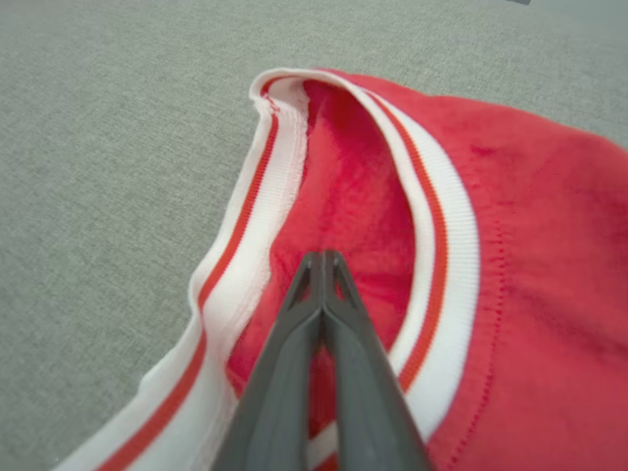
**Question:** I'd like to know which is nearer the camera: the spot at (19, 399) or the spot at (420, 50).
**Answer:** the spot at (19, 399)

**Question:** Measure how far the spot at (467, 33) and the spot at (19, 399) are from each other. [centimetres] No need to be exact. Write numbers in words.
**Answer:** twenty-nine centimetres

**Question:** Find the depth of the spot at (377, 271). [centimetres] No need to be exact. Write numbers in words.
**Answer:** ten centimetres

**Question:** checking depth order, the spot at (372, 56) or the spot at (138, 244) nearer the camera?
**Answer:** the spot at (138, 244)

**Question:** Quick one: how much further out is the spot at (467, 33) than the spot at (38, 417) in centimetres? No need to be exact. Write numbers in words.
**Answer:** eleven centimetres

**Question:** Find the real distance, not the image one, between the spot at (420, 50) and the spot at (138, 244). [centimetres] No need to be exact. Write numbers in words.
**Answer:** eighteen centimetres

